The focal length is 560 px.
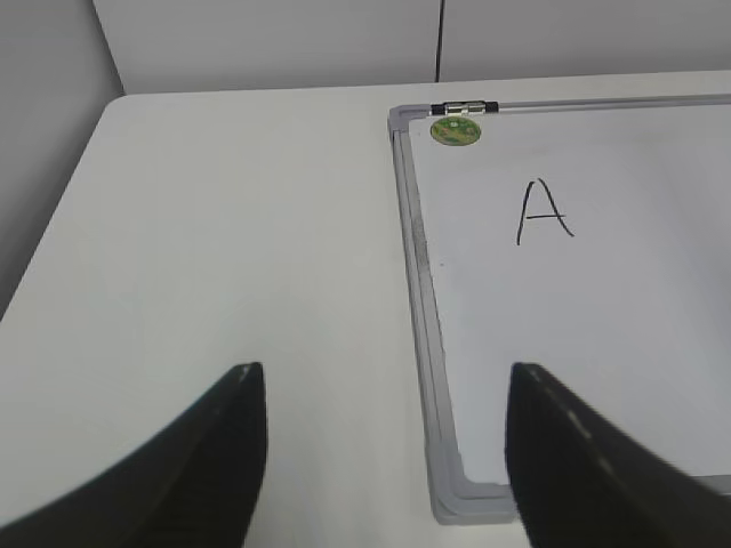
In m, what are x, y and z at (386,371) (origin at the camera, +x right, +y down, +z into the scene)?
(0.016, 0.086, 0.416)

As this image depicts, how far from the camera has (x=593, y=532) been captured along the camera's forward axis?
0.078m

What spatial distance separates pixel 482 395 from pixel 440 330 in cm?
6.1

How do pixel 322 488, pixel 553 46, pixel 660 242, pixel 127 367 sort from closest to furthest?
pixel 322 488 → pixel 127 367 → pixel 660 242 → pixel 553 46

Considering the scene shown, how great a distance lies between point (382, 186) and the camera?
1.839 feet

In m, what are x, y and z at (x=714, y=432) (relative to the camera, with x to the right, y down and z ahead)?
(0.231, 0.117, 0.375)

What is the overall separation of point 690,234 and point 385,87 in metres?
0.374

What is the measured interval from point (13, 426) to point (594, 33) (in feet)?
2.362

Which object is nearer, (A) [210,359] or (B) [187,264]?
(A) [210,359]

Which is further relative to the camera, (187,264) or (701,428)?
(187,264)

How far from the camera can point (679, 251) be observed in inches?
19.10

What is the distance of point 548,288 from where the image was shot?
0.462 m

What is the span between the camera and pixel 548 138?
0.602 m

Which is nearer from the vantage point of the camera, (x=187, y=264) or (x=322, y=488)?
(x=322, y=488)

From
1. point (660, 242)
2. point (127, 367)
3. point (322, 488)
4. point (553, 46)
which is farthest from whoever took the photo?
point (553, 46)

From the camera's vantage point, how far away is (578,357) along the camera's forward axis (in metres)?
0.417

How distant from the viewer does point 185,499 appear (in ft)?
0.248

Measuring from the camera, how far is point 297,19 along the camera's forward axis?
66.8 cm

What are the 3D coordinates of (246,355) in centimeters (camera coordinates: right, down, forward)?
(-9.1, 7.6, 42.9)

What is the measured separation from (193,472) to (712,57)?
2.764ft

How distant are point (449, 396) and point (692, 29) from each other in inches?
23.25

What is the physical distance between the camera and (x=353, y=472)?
1.200 ft

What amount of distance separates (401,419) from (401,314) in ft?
0.297
